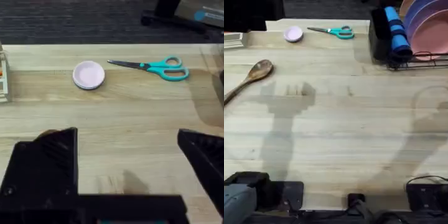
Compared with pixel (178, 14), is pixel (165, 48) farther from the camera?
a: No
b: Yes
a
Check whether pixel (150, 30) lies at a greater depth than pixel (163, 175).
a: Yes
b: No
a
Which is closer to where the photo was taken from, pixel (75, 55) or pixel (188, 15)?
a: pixel (75, 55)
b: pixel (188, 15)
a
camera to pixel (82, 15) distance pls
a: 1.16 m
b: 0.43 m
c: 1.91 m
d: 0.71 m
c
What's the as-the-crow-flies distance from pixel (188, 15) to pixel (165, 48)?
a: 0.81 m
b: 0.43 m
c: 0.23 m
d: 1.53 m
d
How much is the distance from pixel (75, 55) to pixel (163, 175)?
a: 0.09 m
b: 0.77 m
c: 0.37 m
d: 0.18 m
c
